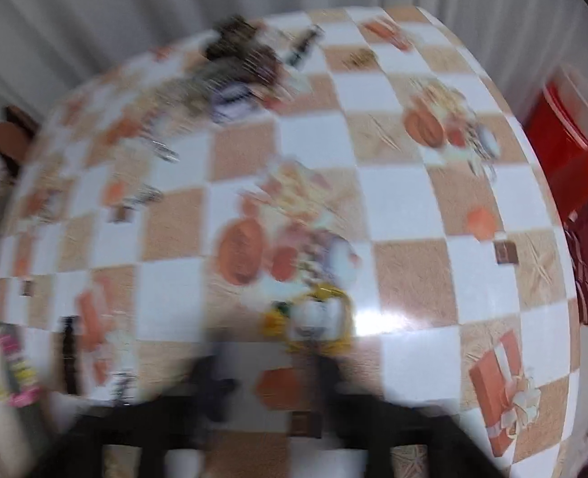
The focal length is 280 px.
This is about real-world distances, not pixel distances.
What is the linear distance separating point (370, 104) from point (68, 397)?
41.7 cm

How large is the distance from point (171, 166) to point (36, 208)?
235mm

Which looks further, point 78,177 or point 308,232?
point 78,177

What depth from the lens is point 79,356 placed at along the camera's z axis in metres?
0.186

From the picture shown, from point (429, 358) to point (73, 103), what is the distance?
0.613 metres

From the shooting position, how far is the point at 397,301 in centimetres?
18.1

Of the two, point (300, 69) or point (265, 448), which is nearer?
point (265, 448)

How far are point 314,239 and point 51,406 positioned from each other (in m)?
0.321

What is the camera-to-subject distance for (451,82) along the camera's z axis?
0.247 metres

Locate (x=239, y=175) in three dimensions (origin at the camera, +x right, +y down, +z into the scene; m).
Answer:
(-0.045, -0.054, 0.229)

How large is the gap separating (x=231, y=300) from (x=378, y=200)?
0.440 feet

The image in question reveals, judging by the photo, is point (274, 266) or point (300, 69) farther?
point (300, 69)

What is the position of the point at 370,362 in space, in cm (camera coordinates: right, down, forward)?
(5.3, 8.1, 16.9)

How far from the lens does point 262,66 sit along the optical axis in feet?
0.851

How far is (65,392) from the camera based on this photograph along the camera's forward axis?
173 millimetres

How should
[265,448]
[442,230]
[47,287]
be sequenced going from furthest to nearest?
1. [47,287]
2. [442,230]
3. [265,448]

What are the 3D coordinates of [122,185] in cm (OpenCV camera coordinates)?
(-17.5, -6.0, 24.5)

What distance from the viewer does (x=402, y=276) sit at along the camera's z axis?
187 millimetres

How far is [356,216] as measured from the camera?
20.6 cm

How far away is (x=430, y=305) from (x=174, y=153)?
26.3 cm

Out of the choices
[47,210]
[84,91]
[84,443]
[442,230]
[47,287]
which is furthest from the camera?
[84,91]

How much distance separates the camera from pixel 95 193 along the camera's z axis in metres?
0.248

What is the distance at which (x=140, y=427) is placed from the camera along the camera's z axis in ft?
0.179
